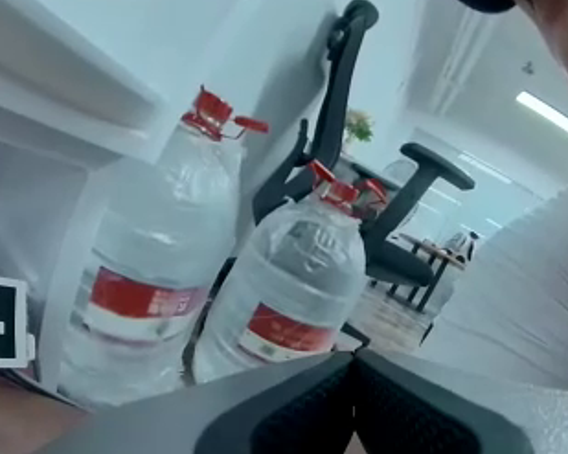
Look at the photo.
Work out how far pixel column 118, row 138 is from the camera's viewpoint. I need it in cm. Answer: Roughly 20.9 cm.
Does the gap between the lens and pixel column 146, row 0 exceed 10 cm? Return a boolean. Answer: true
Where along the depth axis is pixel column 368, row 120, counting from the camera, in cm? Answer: Pixel column 368, row 120 sits about 143.7 cm away.
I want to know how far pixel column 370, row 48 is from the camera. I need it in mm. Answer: Approximately 1332 mm.
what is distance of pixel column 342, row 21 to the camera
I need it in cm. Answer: Its depth is about 83.5 cm.
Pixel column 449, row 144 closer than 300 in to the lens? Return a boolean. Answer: true
